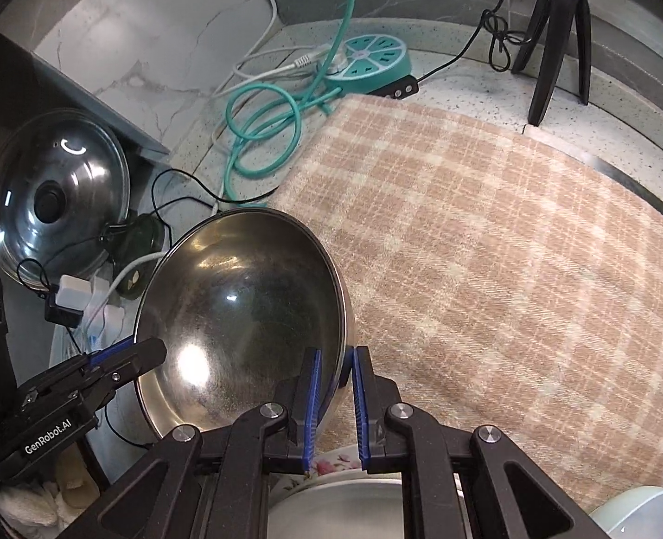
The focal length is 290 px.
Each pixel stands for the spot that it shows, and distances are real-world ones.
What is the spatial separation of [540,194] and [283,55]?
1.454 feet

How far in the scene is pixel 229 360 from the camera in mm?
171

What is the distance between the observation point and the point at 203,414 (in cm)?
15.4

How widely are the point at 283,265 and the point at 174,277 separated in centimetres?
8.0

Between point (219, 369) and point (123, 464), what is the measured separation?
37.3 centimetres

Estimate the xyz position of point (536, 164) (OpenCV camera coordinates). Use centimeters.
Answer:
(15.9, -8.4, 17.0)

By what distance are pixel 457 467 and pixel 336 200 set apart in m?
0.198

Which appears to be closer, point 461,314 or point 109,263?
point 461,314

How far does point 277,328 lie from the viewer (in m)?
0.167

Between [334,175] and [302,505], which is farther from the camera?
[334,175]

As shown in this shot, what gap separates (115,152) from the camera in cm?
35.3

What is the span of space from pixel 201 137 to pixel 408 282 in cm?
35.4

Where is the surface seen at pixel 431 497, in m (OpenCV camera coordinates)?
(0.021, 0.047, 0.043)

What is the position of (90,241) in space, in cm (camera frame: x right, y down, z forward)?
(-41.3, -5.2, 36.0)

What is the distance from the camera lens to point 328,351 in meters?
0.141

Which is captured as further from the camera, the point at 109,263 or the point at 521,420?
the point at 109,263

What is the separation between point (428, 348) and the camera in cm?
16.6

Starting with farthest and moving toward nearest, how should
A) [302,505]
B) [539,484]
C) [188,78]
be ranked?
[188,78] → [302,505] → [539,484]

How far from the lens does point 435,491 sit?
44 mm

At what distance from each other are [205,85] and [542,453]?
0.540 metres

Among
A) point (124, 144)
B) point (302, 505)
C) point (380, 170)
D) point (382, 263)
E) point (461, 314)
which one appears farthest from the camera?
point (124, 144)

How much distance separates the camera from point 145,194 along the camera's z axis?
420 millimetres

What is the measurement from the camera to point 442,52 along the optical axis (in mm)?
271
